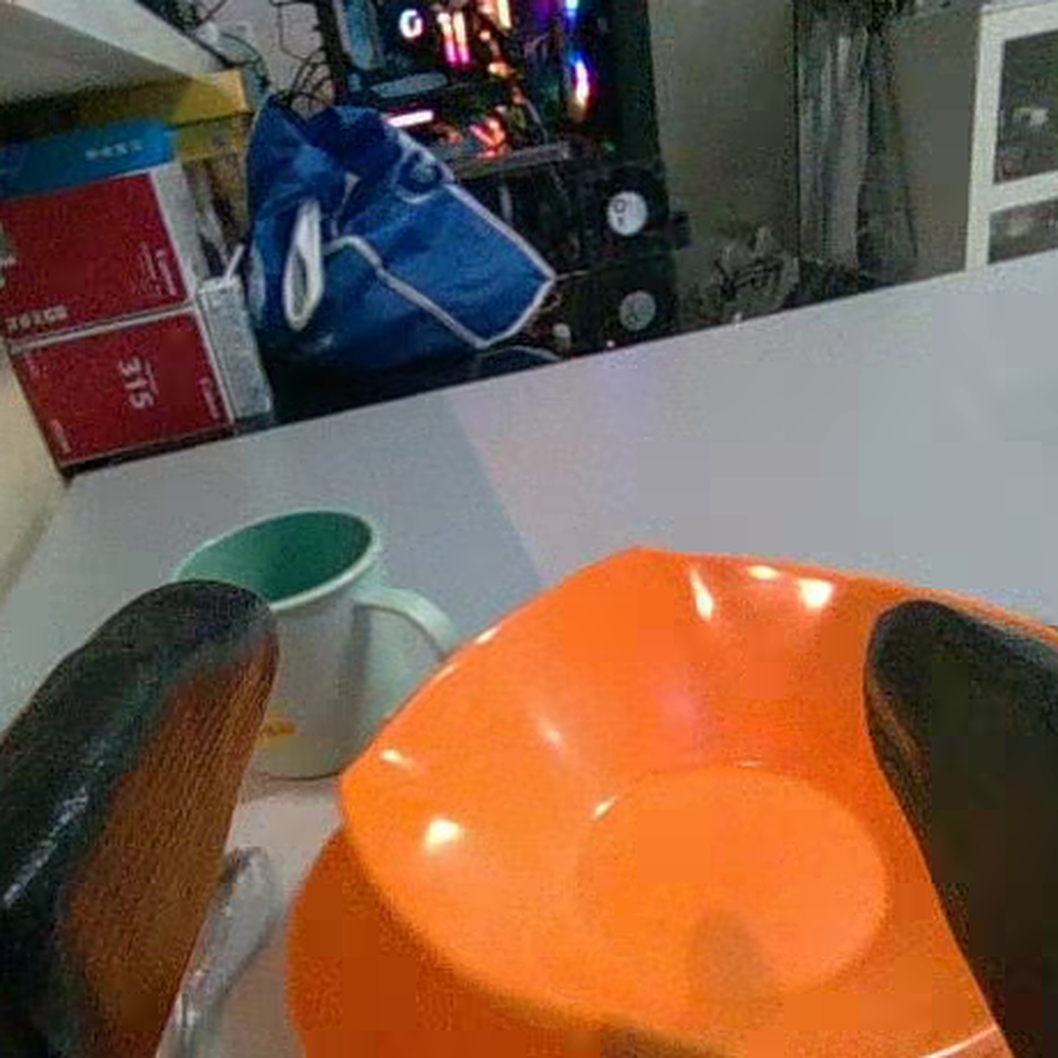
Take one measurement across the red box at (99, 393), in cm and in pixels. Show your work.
Real span ≈ 14.7 cm
Opposite edges: (34, 410), (214, 365)
Span in the image = √((214 - 34)² + (410 - 365)²) = 186 px
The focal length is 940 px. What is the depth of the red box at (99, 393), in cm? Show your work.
Distance = focal length · real span / span in the image = 940 · 14.7 / 186 = 74.3 cm
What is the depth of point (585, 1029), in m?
0.179
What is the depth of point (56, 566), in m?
0.577
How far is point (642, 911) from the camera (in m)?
0.261
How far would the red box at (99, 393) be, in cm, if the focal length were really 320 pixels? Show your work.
Distance = focal length · real span / span in the image = 320 · 14.7 / 186 = 25.3 cm
